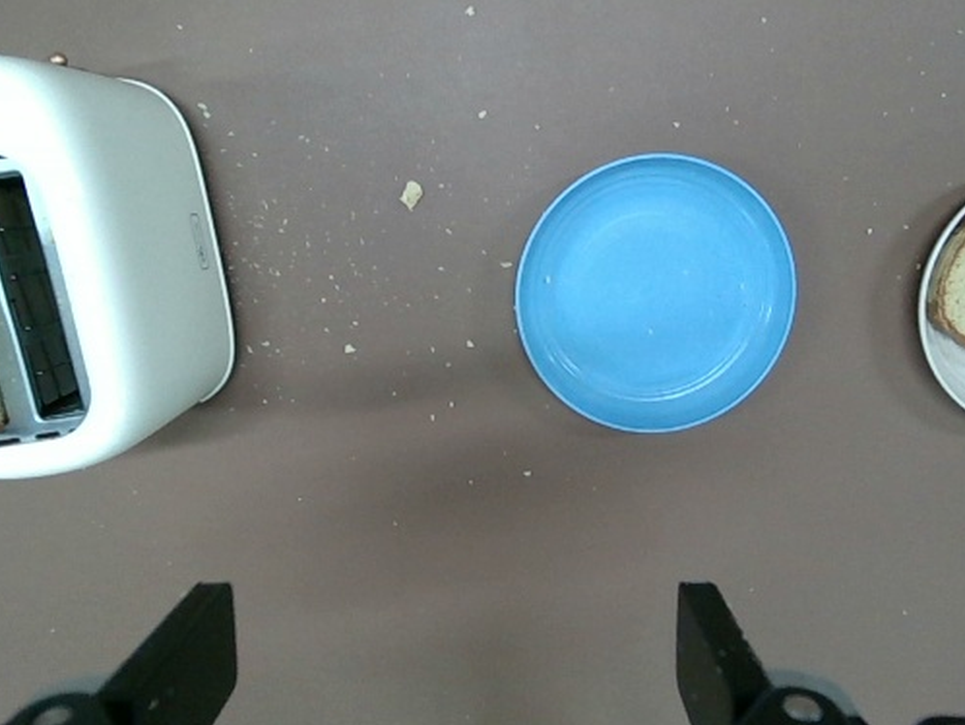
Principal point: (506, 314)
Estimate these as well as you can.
### where is the white toaster relative to the camera? answer as x, y, z in millimetres, using x right, y down, z forward.
[-224, -73, 377]

